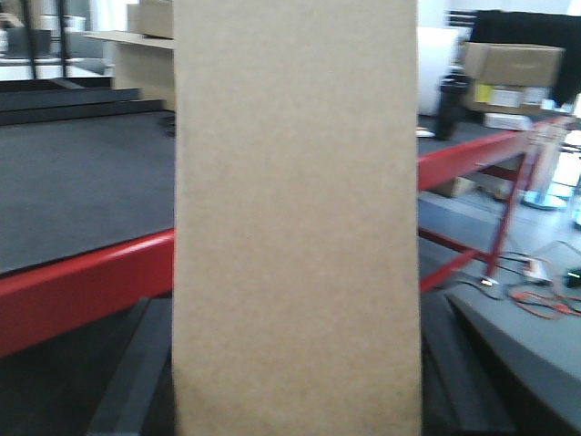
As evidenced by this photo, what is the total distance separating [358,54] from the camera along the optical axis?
0.286 feet

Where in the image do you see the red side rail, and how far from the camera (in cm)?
(82, 283), 66.7 cm

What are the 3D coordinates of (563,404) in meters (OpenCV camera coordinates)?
(0.038, 0.026, 0.064)

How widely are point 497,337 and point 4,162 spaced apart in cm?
124.9

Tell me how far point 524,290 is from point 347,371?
2.328 meters

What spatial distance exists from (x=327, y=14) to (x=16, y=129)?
157.9 cm

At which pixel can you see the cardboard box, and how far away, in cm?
[298, 218], 8.8 cm

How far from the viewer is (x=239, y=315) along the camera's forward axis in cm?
8.8

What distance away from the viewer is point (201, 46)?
8.7 cm

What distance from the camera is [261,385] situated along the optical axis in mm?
88

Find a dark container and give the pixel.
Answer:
(453, 107)

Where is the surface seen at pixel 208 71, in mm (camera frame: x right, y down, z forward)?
(-16, -29, 87)

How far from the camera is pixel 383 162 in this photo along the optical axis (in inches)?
3.46

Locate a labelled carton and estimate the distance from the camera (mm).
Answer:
[512, 65], 1540 mm

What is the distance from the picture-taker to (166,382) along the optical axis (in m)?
0.084

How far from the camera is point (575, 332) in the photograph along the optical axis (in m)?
1.865

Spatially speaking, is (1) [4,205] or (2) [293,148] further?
(1) [4,205]

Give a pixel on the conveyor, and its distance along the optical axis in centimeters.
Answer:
(82,191), 93.6 centimeters

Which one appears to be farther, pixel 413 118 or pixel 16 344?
pixel 16 344

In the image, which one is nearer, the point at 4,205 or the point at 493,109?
the point at 4,205

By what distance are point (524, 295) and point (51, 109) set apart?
2074 mm

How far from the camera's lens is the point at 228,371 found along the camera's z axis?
0.289ft
